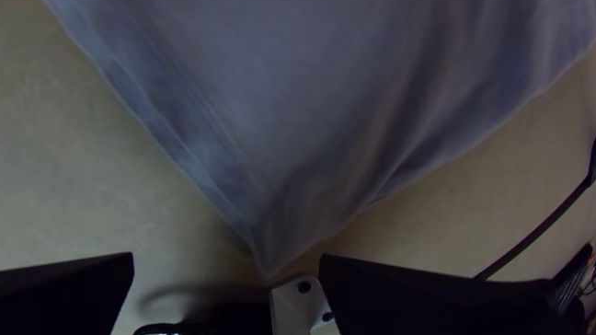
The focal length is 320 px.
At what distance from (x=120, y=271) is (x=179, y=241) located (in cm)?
5.9

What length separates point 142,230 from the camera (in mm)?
137

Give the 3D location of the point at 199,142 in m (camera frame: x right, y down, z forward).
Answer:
(-0.039, -0.010, 0.123)

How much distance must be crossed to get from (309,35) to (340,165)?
57mm

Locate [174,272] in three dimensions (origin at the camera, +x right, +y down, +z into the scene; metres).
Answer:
(-0.064, 0.056, 0.153)

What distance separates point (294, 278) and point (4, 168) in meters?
0.167

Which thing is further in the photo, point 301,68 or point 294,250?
point 294,250

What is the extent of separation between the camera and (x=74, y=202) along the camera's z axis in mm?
123

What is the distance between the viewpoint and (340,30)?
0.113 meters

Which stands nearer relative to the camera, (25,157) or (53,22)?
(53,22)

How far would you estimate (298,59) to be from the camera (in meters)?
0.116

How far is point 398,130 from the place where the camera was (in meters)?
0.137

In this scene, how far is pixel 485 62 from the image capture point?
13.0 centimetres

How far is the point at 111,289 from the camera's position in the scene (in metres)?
0.078

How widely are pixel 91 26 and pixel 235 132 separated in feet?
0.235

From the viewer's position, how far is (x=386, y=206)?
0.158m

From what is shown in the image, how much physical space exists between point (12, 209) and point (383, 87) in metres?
0.193

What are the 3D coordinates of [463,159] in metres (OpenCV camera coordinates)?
(0.090, -0.005, 0.154)

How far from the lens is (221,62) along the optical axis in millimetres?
110

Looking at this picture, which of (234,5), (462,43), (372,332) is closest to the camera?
(372,332)

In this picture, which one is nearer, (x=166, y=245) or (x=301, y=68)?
(x=301, y=68)

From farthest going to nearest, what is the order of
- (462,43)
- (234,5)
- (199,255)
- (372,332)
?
1. (199,255)
2. (462,43)
3. (234,5)
4. (372,332)

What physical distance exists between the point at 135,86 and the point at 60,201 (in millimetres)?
72
